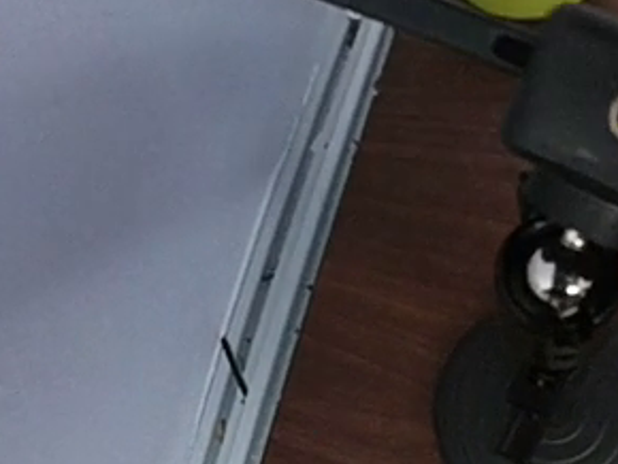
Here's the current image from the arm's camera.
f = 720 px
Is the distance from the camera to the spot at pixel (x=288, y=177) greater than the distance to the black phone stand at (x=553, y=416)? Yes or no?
Yes.

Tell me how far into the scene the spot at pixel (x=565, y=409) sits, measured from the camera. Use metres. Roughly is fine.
About 0.30 metres.

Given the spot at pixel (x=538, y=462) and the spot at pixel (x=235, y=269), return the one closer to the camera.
The spot at pixel (x=538, y=462).

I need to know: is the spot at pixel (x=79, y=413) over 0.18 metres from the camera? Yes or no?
Yes.

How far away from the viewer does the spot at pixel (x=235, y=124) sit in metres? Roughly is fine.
About 0.41 metres.

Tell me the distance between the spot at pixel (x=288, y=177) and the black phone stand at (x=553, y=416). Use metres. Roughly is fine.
About 0.23 metres.

